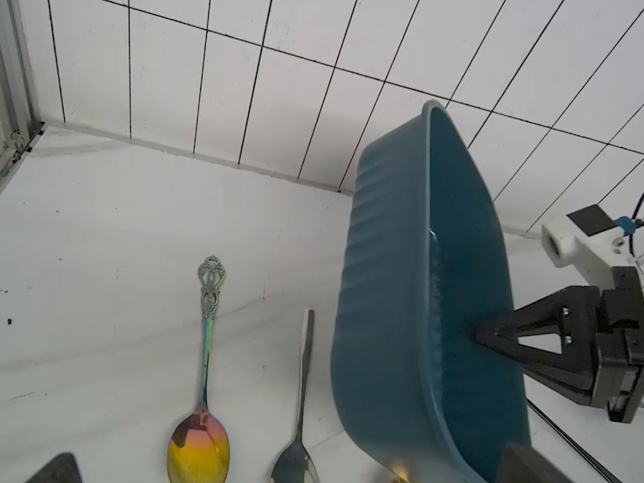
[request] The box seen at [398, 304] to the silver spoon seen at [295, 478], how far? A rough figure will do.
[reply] ~186 mm
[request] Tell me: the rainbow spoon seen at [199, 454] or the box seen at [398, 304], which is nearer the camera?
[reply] the box
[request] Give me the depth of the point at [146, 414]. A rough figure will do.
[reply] ~306 mm
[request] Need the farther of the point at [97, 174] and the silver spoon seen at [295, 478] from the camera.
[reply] the point at [97, 174]
